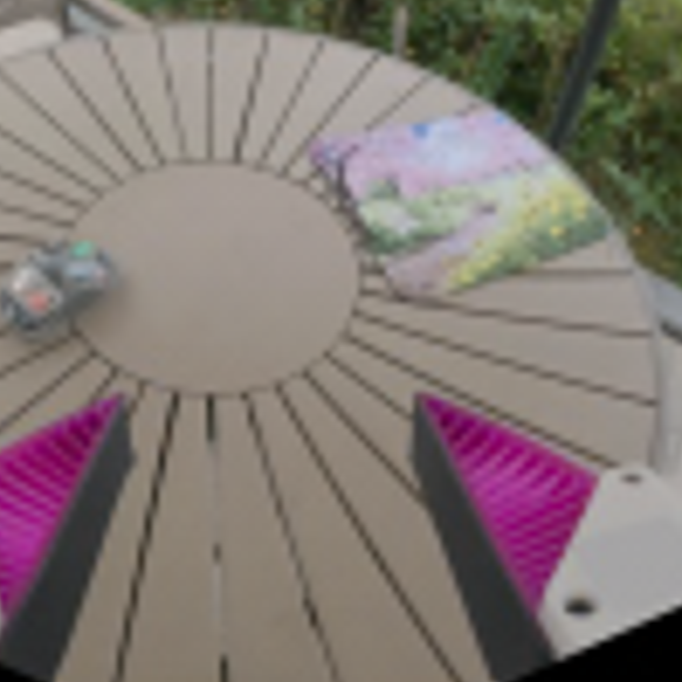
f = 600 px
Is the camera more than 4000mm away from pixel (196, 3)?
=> Nope.
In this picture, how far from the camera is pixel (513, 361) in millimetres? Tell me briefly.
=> Pixel (513, 361) is at a depth of 489mm.
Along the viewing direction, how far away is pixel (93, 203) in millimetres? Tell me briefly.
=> Along the camera's viewing axis, pixel (93, 203) is 505mm out.
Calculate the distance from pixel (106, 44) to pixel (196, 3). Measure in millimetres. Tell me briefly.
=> In the real scene, pixel (106, 44) and pixel (196, 3) are separated by 1765mm, point to point.
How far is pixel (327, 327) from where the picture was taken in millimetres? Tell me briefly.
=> Pixel (327, 327) appears at a camera distance of 481mm.
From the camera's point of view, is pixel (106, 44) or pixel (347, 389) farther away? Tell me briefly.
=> Of pixel (347, 389) and pixel (106, 44), the one sitting further away is pixel (106, 44).
